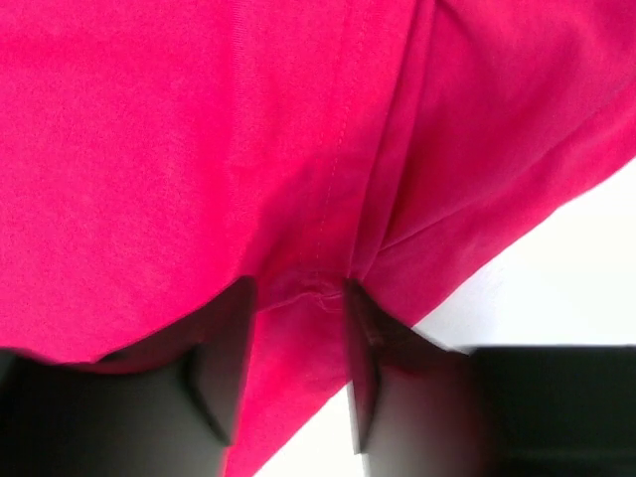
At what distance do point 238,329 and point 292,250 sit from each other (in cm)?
6.8

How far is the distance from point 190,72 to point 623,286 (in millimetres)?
203

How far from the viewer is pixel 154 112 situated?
145 mm

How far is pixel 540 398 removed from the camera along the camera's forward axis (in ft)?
0.104

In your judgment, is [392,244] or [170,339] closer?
[170,339]

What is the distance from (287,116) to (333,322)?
8.0 cm

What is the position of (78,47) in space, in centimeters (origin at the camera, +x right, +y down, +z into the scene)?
(-8.1, -6.8, 13.5)

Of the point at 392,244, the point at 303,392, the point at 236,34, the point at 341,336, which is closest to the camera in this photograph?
the point at 341,336

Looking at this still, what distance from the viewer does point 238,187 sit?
154 mm

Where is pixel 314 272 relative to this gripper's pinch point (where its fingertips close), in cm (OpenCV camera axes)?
(0.7, -0.4, 1.1)

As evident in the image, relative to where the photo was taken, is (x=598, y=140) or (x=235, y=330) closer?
(x=235, y=330)

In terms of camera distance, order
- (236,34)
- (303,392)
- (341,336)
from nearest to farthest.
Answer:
(341,336), (236,34), (303,392)

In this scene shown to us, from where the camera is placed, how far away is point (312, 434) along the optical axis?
0.686ft

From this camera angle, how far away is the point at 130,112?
0.145m

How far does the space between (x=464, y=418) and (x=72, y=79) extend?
0.537 ft

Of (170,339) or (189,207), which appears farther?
(189,207)

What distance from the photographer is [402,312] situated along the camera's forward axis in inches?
6.88

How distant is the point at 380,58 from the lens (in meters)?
0.128

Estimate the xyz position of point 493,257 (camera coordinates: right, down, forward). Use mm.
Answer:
(77, 7, 163)

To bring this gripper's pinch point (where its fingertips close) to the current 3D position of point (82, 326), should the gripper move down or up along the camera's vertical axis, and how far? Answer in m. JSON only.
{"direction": "down", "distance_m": 0.023}

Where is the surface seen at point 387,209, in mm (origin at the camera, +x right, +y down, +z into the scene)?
(29, -13, 149)

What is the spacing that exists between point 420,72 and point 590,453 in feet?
0.415

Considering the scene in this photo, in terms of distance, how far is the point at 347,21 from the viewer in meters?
0.126

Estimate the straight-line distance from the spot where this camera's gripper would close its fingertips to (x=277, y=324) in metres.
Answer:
0.032

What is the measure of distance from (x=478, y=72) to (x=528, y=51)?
0.052 feet

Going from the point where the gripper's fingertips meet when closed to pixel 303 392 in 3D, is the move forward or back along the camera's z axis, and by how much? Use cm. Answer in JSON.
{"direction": "forward", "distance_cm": 3.8}

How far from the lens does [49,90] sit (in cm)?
14.1
